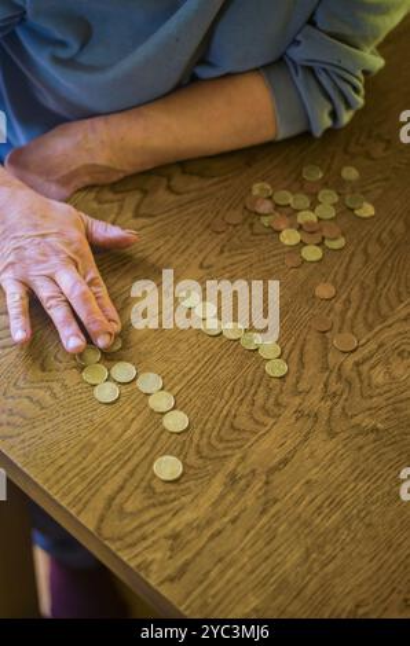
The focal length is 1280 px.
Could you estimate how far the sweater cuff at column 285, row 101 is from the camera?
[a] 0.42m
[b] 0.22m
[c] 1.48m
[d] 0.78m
c

